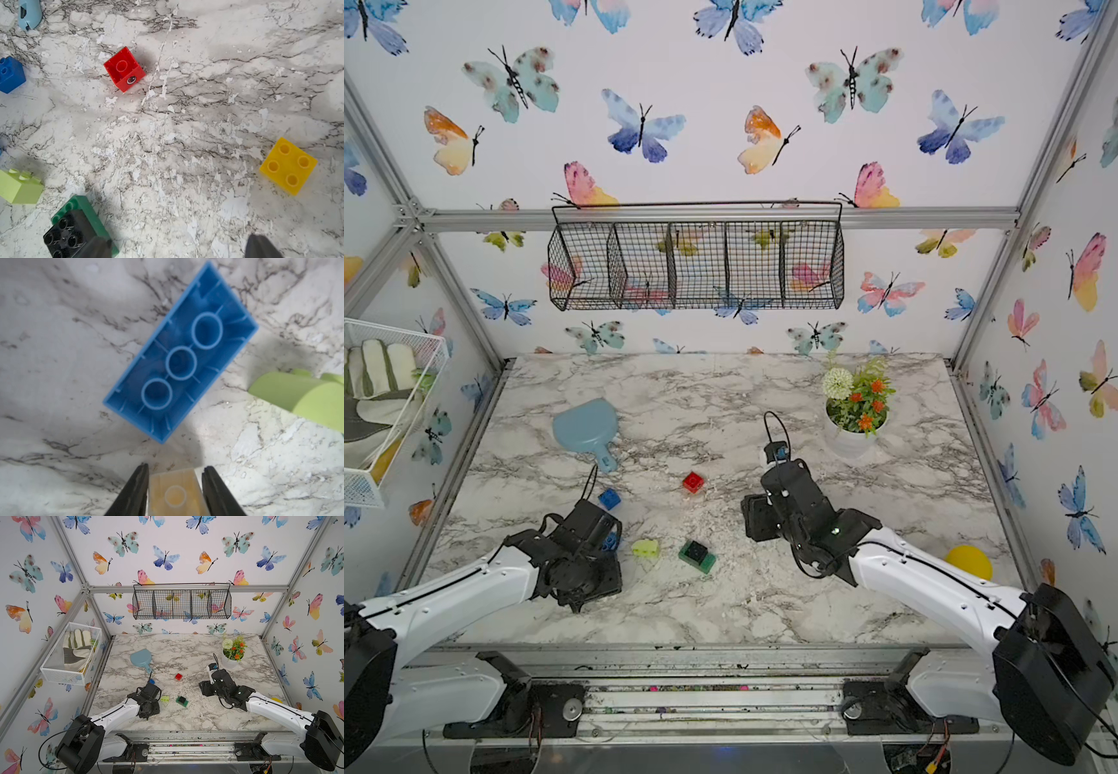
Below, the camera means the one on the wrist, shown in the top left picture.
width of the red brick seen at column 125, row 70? approximately 0.032 meters
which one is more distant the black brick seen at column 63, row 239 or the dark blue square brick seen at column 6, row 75 the dark blue square brick
